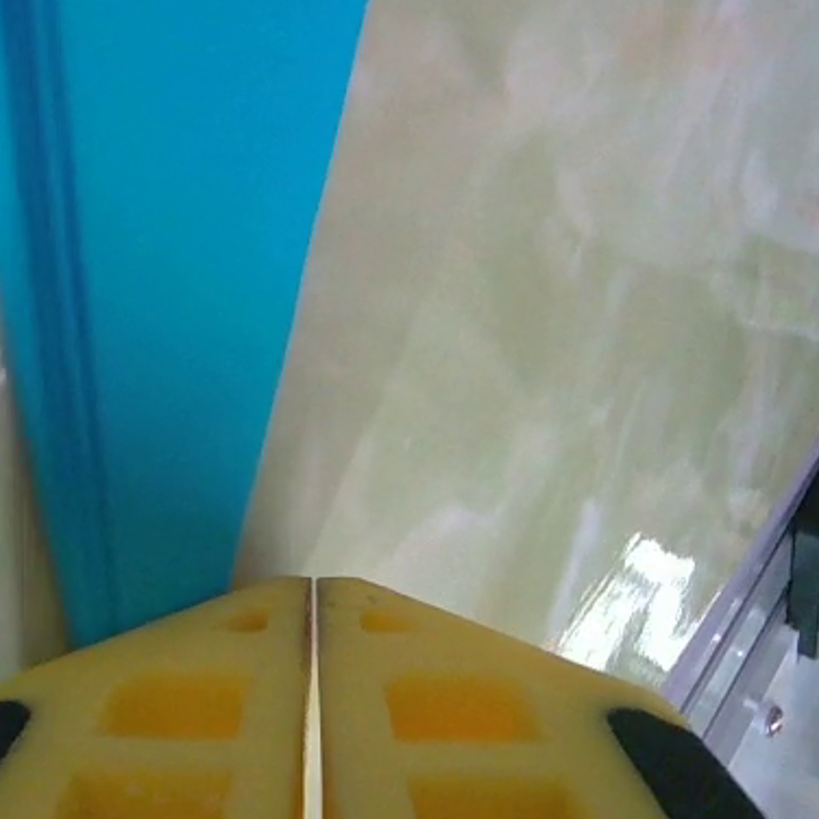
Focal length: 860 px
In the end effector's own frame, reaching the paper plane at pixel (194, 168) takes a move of 10 mm to the left, 46 mm up and 0 mm forward.
